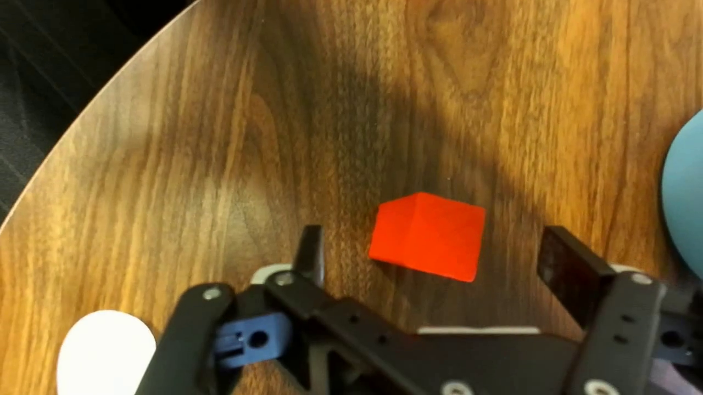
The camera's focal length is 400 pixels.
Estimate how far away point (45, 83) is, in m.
1.11
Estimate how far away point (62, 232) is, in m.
0.18
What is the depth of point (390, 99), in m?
0.22
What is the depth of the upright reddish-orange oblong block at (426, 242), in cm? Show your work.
Real span: about 3.0 cm
Edge pixels: (419, 271), (438, 195)
Apparent span = sqrt((438 - 419)^2 + (271 - 195)^2) = 78 px
Distance = focal length * real span / apparent span = 400 * 3.0 / 78 = 15.4 cm
